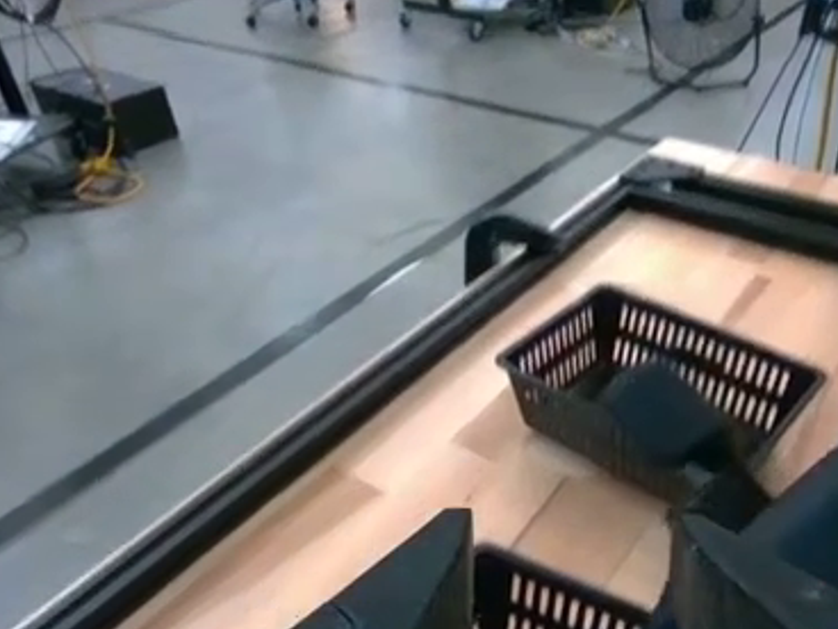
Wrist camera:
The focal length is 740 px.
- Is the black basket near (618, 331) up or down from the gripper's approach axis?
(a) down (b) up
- a
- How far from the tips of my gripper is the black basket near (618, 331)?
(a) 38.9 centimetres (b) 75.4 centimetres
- a
